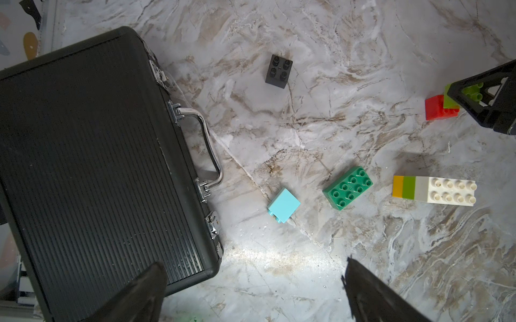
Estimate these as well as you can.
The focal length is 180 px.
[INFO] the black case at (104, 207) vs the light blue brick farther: The light blue brick.
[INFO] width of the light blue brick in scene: 3.4 cm.
